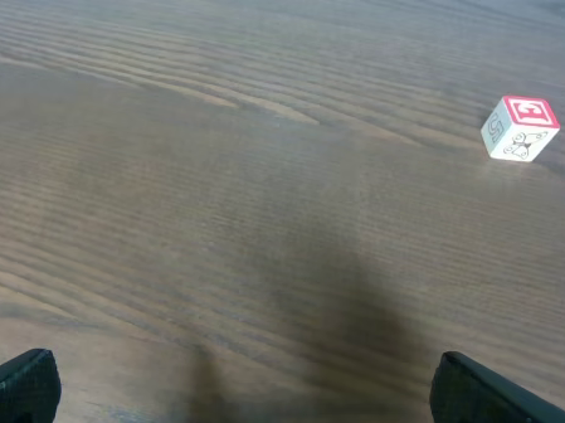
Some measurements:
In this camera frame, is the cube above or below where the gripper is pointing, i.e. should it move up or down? Should be up.
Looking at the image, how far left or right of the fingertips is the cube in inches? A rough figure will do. It comes to 7 inches to the right.
